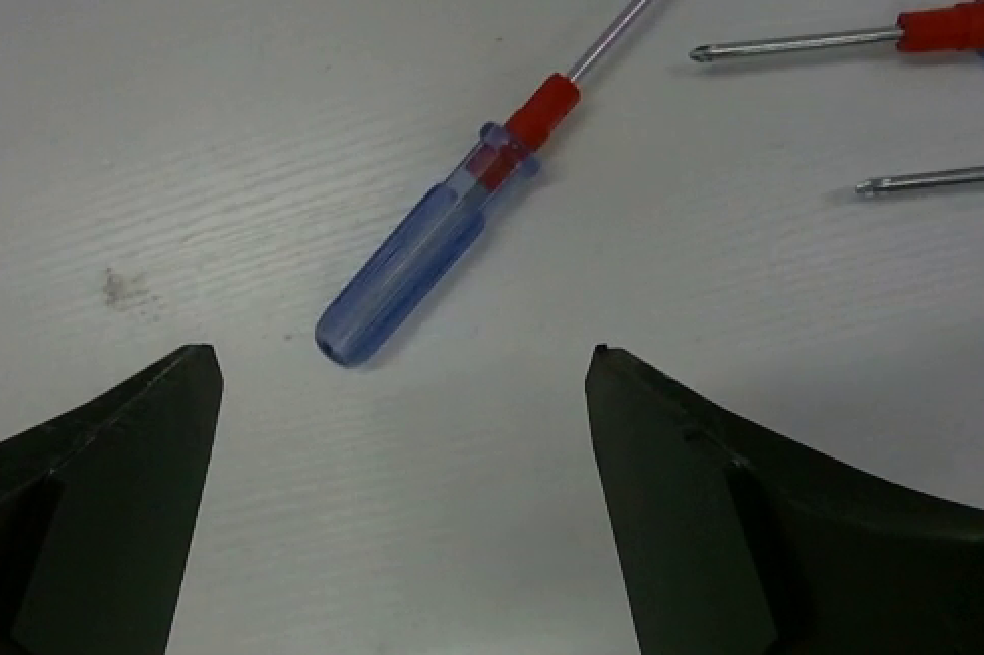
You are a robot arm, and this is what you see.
Does a push to the right in the image carry the bare shaft located at (962, 180) away from or toward the blue-and-red screwdriver located at (468, 206)?
=> Away from.
Suppose the robot is aiming for the bare shaft located at (962, 180) but is positioned above the blue-and-red screwdriver located at (468, 206) by mistake. To fix this, should it move left or right?
=> Right.
